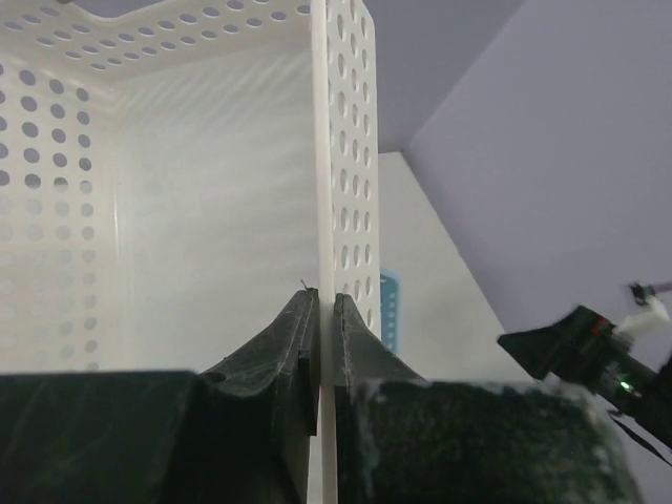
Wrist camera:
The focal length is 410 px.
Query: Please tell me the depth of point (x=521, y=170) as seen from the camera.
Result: 81.5 centimetres or so.
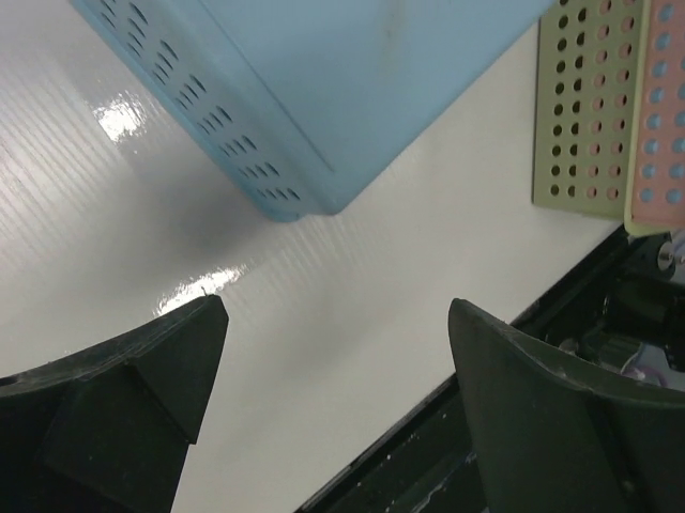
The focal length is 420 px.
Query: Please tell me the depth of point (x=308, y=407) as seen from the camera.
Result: 28.6 centimetres or so.
